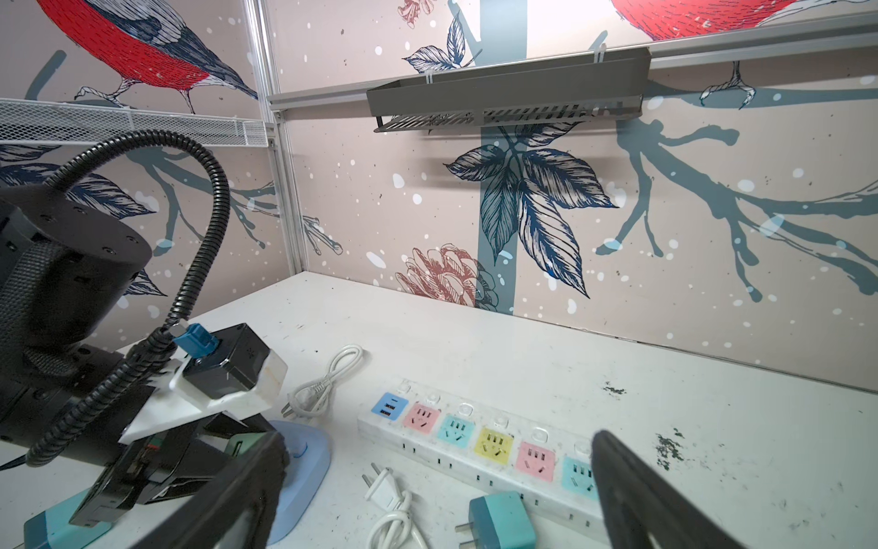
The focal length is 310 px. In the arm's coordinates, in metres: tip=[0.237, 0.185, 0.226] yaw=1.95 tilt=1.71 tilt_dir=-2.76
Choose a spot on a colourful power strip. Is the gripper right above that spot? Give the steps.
Colourful power strip: pixel (474, 442)
Spot straight below the gripper: below the image
Gap right in the image ≈ 0.039 m
Gap up in the image ≈ 0.177 m
Image right, in the arm's axes = (cos(yaw), sin(yaw)) = (cos(1.95), sin(1.95)) = (-0.370, 0.929)
Image up, in the arm's axes = (-sin(yaw), cos(yaw)) = (-0.929, -0.370)
Move = gap right × image right + gap up × image up = 0.039 × (-0.370, 0.929) + 0.177 × (-0.929, -0.370) = (-0.179, -0.029) m
New position = tip + move = (0.237, 0.185) + (-0.179, -0.029) = (0.058, 0.156) m
Distance to move = √((-0.179)² + (-0.029)²) = 0.181 m
Lined up (within 0.02 m)? 0.181 ≥ 0.02, so no
